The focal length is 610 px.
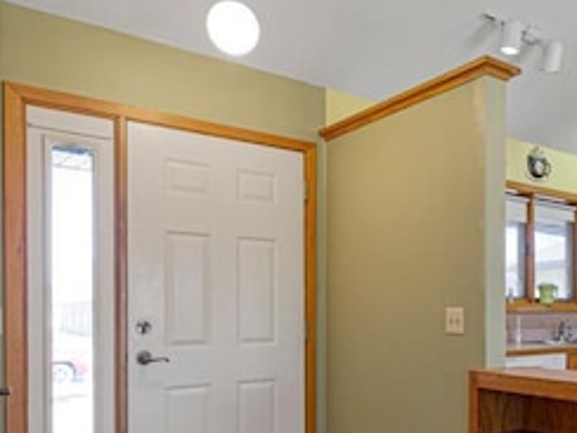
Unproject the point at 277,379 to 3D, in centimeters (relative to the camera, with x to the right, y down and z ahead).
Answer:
(-4, 96, 362)

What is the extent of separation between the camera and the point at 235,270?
11.8 feet

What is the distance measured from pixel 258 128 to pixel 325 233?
2.32ft

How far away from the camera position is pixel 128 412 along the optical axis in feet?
10.7

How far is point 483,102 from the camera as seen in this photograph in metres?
2.68

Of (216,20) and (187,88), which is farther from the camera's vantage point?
(187,88)

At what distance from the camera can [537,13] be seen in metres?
3.67

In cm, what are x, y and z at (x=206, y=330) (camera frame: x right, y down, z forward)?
(-40, 63, 348)

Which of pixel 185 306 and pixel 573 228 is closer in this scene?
pixel 185 306

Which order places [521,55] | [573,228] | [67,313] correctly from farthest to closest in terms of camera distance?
1. [573,228]
2. [521,55]
3. [67,313]

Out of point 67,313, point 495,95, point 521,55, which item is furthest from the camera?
point 521,55

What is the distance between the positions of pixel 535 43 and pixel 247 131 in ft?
6.14

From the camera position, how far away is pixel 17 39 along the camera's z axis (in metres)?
3.30

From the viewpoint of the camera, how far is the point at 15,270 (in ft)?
10.2

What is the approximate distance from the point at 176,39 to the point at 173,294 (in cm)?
132

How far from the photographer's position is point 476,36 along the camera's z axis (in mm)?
3762

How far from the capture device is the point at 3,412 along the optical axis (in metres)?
3.03

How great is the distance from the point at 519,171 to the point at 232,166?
8.06ft

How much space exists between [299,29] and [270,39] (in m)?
0.16

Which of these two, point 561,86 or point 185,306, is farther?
point 561,86

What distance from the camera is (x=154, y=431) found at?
3.30m

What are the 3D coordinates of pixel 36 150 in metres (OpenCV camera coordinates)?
(-1.09, -0.27, 3.26)

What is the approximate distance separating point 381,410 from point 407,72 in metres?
2.11
